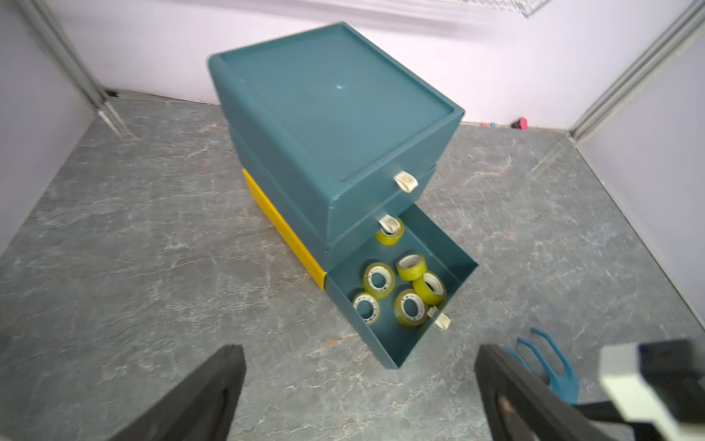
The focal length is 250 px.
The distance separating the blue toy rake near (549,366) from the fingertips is 39 cm.
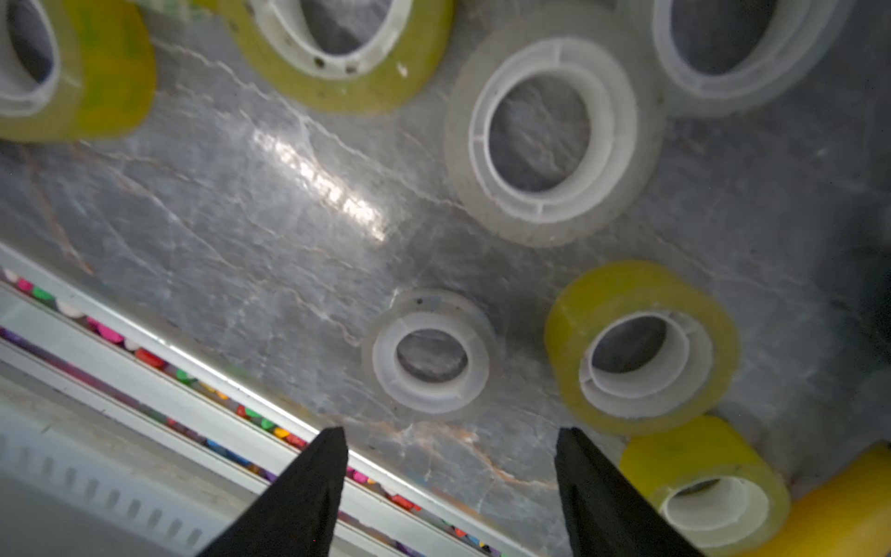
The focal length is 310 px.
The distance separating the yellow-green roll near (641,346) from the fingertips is 7 cm.
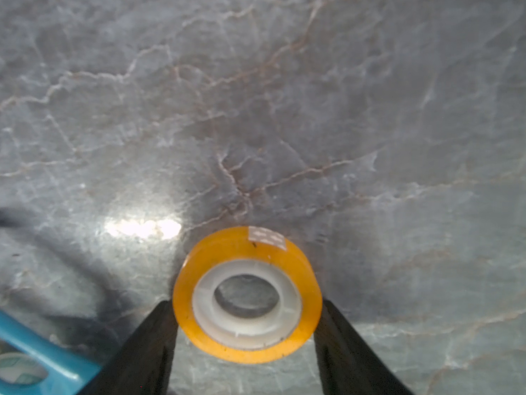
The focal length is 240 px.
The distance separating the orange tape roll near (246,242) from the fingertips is 4 cm.
